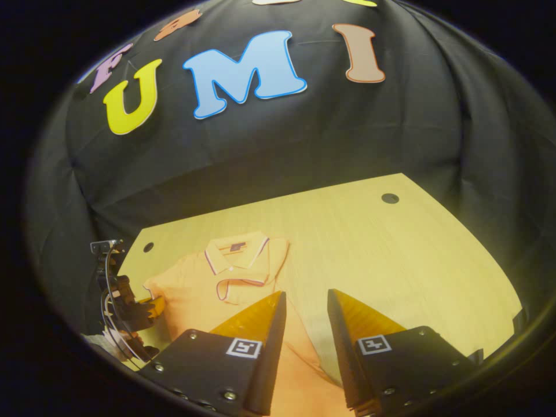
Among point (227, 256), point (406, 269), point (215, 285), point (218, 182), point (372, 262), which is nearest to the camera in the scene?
point (406, 269)

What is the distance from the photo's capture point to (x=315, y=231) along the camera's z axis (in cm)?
44.9

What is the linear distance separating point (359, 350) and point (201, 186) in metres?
0.66

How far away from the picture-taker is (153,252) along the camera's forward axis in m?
0.53

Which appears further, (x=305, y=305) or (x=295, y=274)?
(x=295, y=274)

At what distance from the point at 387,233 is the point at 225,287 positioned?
1.281 ft

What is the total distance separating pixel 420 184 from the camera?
0.58 metres

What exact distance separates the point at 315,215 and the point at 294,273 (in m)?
0.21

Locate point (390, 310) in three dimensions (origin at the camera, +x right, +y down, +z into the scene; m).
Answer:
(0.182, 0.197, 0.226)

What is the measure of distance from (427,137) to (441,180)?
0.23 m

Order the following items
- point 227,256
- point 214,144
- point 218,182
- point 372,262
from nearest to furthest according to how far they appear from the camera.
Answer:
point 372,262 < point 227,256 < point 214,144 < point 218,182

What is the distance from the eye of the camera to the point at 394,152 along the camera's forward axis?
52.3 cm

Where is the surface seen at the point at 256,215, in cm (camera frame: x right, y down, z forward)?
(-6.6, 2.3, 57.6)

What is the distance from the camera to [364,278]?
300mm

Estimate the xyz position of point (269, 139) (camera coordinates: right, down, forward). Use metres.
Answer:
(-0.030, -0.236, 0.526)

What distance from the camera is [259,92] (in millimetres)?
442

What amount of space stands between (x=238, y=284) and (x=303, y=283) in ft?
0.44

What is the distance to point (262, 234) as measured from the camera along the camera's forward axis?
48.4 centimetres

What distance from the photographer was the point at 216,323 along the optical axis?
27.6cm

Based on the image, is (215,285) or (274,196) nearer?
(215,285)

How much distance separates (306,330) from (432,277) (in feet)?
0.86

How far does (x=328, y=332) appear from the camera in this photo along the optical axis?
23.2cm

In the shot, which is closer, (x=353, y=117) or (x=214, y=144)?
(x=353, y=117)
